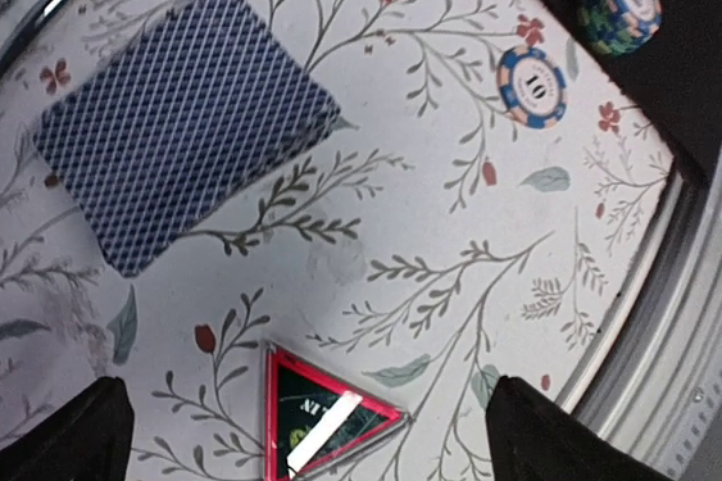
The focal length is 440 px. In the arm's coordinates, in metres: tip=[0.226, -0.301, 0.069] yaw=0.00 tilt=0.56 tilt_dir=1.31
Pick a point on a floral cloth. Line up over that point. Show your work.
Floral cloth: at (446, 248)
Where the gripper would land: (283, 339)
Error right in the picture ~ 0.067 m
Error up in the picture ~ 0.033 m
Picture right, in the arm's axes = (cos(yaw), sin(yaw)) = (cos(0.00), sin(0.00)) = (1.000, 0.000)
Picture up, in the arm's axes = (-sin(yaw), cos(yaw)) = (0.000, 1.000)
Move = error right * picture right + error up * picture up = 0.067 * (1.000, 0.000) + 0.033 * (0.000, 1.000) = (0.067, 0.033) m
New position = tip + move = (0.226, -0.301) + (0.067, 0.033) = (0.293, -0.268) m
Distance to move = sqrt(0.067**2 + 0.033**2) = 0.075 m
Lined up to begin with (within 0.02 m)? 0.075 >= 0.02, so no
